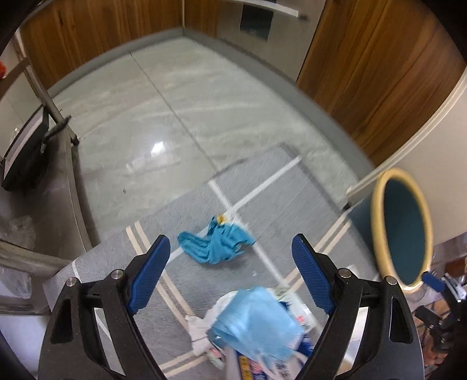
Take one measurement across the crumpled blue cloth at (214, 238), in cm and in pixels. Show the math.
Actual size: about 4.5 cm
Endpoints: (208, 224), (225, 261)
Size in pixels = sqrt((225 - 208)^2 + (261 - 224)^2) = 41 px
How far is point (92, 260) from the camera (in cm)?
17.8
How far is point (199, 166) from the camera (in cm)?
51.7
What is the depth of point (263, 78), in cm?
70.6
